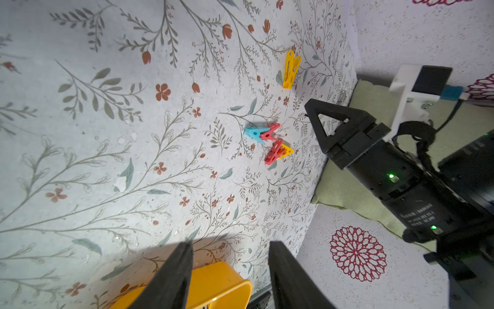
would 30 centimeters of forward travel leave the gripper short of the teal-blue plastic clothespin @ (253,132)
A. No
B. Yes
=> A.
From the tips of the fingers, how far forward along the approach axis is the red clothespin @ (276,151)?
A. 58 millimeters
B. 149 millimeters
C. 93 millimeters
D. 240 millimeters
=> D.
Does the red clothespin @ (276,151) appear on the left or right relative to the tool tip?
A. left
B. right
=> B.
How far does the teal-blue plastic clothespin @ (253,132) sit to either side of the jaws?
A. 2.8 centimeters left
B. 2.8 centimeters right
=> B.
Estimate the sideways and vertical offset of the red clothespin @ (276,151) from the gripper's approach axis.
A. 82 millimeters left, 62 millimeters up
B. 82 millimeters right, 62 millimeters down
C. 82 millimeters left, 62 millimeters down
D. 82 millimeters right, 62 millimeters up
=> B.
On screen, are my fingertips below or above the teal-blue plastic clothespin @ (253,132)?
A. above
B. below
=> B.
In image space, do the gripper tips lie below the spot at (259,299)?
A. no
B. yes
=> A.
